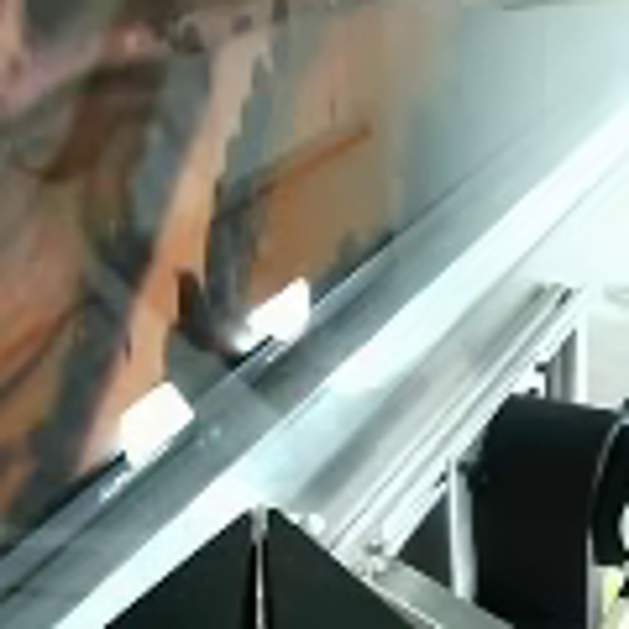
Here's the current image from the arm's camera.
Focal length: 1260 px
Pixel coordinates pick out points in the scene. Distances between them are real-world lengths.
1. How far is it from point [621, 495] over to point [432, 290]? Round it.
16 centimeters.
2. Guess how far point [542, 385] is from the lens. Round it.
83 centimeters.
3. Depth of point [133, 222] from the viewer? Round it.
47 centimeters.
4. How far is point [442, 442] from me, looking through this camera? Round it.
71 centimeters.
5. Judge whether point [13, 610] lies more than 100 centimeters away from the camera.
Nope.
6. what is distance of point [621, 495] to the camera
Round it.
71 centimeters.
